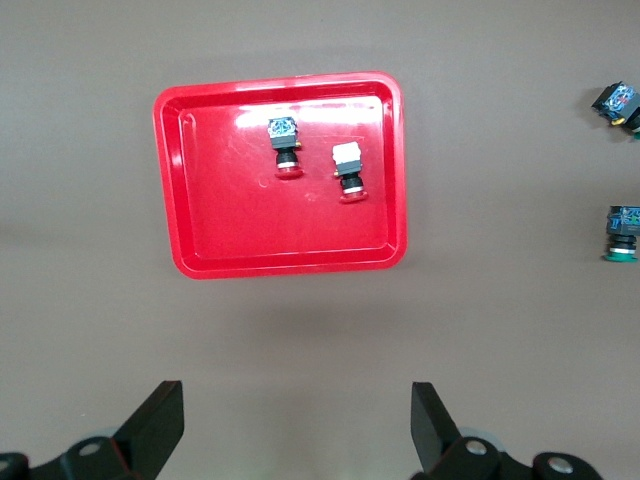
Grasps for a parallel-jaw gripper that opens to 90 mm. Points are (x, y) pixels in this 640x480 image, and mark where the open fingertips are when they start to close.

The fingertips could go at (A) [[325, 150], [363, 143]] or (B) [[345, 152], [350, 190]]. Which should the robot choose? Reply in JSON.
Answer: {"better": "A", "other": "too_narrow"}

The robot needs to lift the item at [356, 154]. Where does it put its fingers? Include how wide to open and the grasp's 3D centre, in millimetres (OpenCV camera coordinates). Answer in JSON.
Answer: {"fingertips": [[328, 176], [367, 169]], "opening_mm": 56, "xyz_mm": [34, -100, 542]}

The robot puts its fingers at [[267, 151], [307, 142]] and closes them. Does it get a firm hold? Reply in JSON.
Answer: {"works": true}

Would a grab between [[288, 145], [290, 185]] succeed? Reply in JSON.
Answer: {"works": false, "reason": "finger_hits_object"}

